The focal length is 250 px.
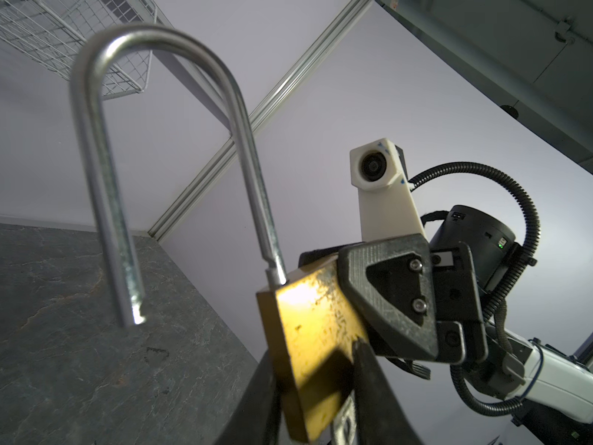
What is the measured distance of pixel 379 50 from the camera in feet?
2.422

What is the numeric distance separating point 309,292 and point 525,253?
0.216 m

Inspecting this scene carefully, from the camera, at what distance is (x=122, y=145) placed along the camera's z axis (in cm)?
52.7

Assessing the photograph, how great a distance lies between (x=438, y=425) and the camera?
2.009 ft

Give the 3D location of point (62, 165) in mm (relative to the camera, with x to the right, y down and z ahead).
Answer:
(-410, -95, 467)

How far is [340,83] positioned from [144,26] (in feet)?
2.579

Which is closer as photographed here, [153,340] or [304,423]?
[304,423]

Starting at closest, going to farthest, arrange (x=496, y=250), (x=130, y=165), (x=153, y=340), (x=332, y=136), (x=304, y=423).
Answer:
1. (x=304, y=423)
2. (x=496, y=250)
3. (x=153, y=340)
4. (x=130, y=165)
5. (x=332, y=136)

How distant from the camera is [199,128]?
2.117 ft

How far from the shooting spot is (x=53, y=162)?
45.3 cm

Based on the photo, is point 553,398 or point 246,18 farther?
point 246,18

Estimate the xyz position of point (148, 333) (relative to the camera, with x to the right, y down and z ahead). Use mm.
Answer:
(-258, 182, 459)

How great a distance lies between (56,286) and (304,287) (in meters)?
0.491

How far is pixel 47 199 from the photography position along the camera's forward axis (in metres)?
0.481

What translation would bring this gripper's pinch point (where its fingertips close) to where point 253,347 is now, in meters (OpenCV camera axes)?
(-0.121, 0.271, 0.606)

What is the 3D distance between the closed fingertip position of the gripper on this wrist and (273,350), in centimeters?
2.9

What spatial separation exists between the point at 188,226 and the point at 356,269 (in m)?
0.750

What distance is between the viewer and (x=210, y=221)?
762 mm

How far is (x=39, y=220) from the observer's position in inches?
18.91

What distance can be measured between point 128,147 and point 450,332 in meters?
0.627

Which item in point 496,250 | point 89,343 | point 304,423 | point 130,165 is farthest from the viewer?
point 130,165

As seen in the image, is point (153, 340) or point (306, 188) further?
point (306, 188)

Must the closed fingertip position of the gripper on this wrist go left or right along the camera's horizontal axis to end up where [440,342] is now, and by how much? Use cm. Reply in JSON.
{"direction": "right", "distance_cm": 7.3}

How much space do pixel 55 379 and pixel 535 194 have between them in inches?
39.45

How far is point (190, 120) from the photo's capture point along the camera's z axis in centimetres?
61.2

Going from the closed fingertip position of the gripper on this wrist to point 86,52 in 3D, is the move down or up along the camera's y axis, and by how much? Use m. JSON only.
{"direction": "up", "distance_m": 0.083}

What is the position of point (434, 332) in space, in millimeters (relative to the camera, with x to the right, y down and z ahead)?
(74, 55, 129)
